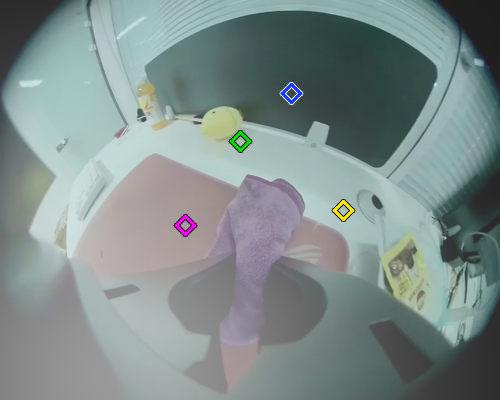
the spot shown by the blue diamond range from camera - 167 mm
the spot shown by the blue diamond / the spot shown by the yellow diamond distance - 221 mm
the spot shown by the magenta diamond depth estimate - 141 mm
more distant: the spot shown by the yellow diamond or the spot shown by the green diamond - The spot shown by the green diamond
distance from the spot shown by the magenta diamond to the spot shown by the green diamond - 200 mm
